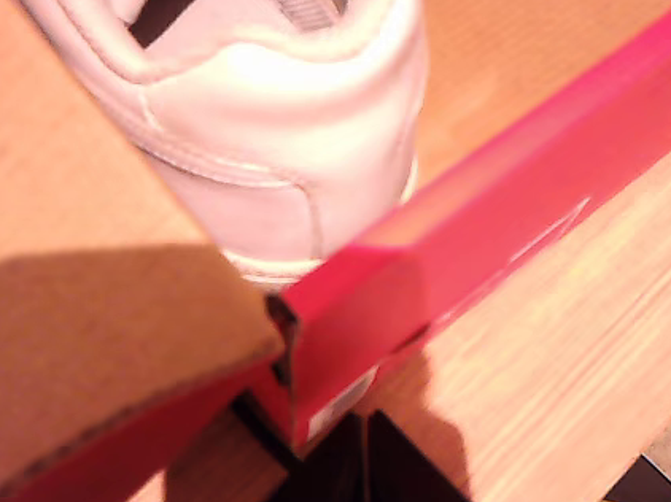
the point at [500, 316] distance from viewpoint - 21 cm
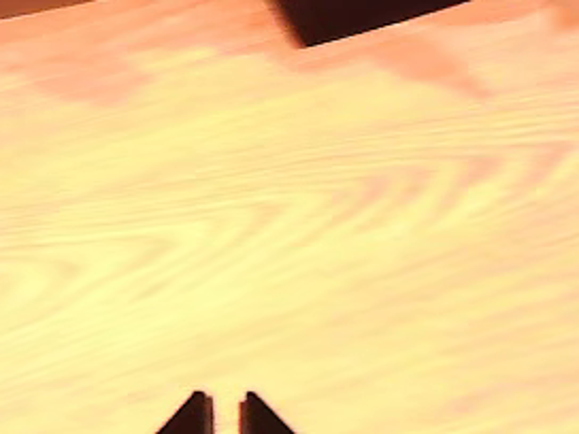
the point at [235, 281] distance from viewpoint - 38 cm
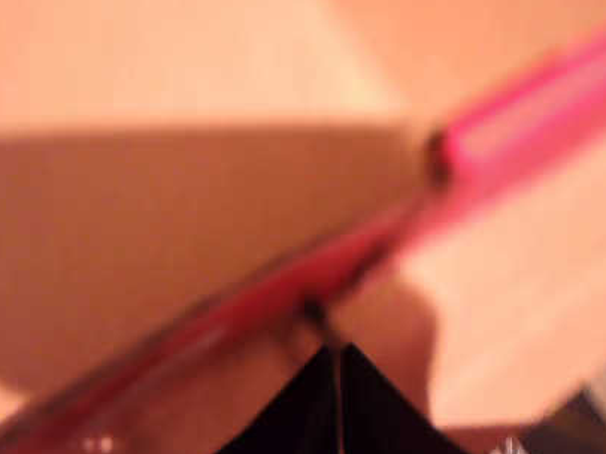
the point at [24, 283] distance from viewpoint - 19 cm
